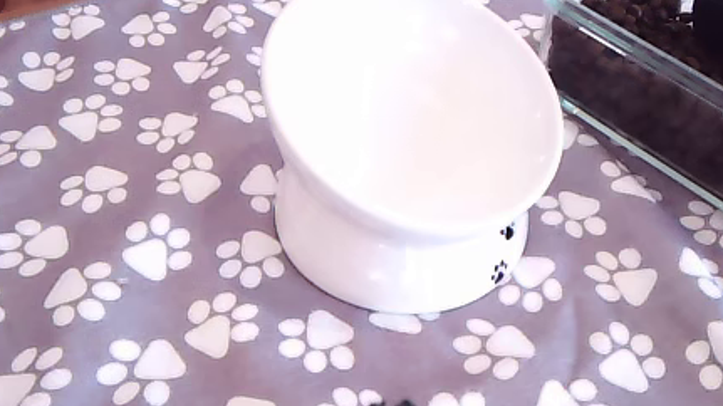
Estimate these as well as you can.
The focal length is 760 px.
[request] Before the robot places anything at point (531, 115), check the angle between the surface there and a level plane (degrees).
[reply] 48°
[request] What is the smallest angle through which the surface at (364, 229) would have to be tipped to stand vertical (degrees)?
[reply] 17°
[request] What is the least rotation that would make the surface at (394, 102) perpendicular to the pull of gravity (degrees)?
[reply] 38°
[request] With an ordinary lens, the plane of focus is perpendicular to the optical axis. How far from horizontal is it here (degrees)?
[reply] 45°
